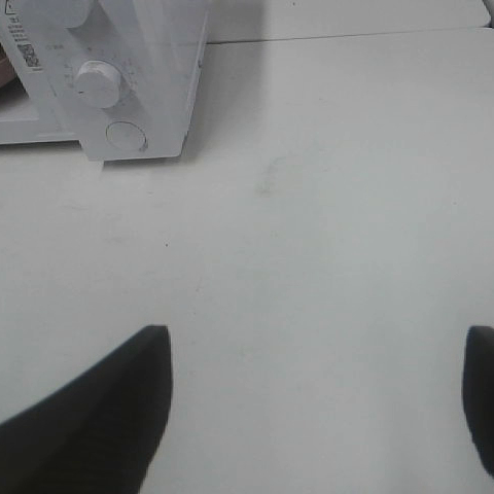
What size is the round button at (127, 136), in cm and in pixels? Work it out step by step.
Real span ~ 3.7 cm
Edge pixels: (106, 136), (145, 136)
Apparent span = 145 - 106 = 39 px
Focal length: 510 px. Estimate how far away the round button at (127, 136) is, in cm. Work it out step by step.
Distance from the camera = focal length * real span / apparent span = 510 * 3.7 / 39 = 48.4 cm
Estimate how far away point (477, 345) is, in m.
0.11
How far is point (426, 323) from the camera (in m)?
0.40
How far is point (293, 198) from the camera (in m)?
0.49
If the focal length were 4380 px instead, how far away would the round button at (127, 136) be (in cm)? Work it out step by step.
Distance from the camera = focal length * real span / apparent span = 4380 * 3.7 / 39 = 415.5 cm
